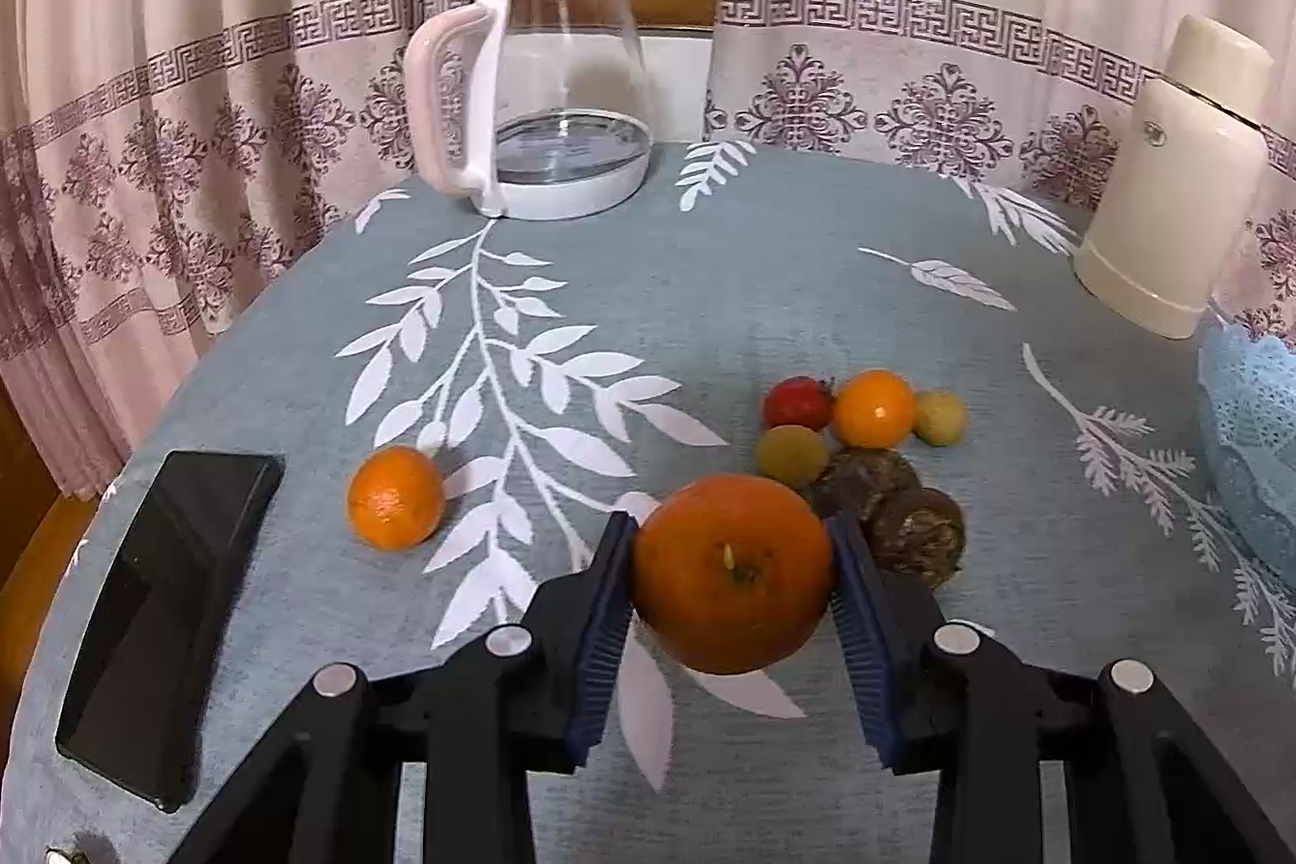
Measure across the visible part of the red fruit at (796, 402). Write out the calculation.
Real size ≈ 2.9 cm
Opposite edges: (764, 400), (831, 405)
Size in the image = √((831 − 764)² + (405 − 400)²) = 67 px
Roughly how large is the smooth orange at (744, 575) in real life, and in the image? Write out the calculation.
Real size ≈ 3.6 cm
Opposite edges: (633, 575), (830, 575)
Size in the image = 830 − 633 = 197 px
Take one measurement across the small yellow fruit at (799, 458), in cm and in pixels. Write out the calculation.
Real size ≈ 2.8 cm
Opposite edges: (759, 439), (823, 469)
Size in the image = √((823 − 759)² + (469 − 439)²) = 71 px
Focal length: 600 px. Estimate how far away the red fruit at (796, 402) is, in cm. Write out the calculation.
Depth = focal length × real size / size in the image = 600 × 2.9 / 67 = 26.0 cm
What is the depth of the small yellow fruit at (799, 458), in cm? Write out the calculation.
Depth = focal length × real size / size in the image = 600 × 2.8 / 71 = 23.7 cm
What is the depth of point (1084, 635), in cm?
18.8
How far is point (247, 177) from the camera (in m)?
0.504
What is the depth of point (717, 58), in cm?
49.7
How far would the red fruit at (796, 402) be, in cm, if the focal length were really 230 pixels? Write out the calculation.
Depth = focal length × real size / size in the image = 230 × 2.9 / 67 = 10.0 cm
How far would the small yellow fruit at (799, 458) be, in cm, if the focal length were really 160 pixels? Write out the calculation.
Depth = focal length × real size / size in the image = 160 × 2.8 / 71 = 6.3 cm
